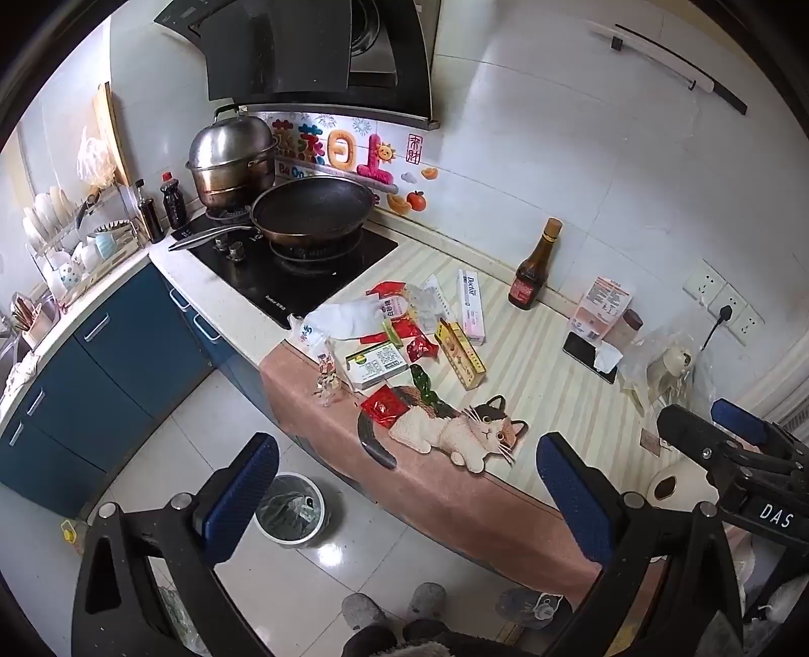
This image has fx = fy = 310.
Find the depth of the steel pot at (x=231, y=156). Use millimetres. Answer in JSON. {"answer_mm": 650}
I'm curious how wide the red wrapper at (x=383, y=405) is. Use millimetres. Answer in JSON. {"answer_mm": 59}
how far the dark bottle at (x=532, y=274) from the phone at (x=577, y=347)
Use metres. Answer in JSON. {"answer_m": 0.210}
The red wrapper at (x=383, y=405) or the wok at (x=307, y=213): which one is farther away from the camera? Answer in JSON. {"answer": "wok"}
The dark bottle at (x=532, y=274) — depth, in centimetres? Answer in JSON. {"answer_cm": 65.1}
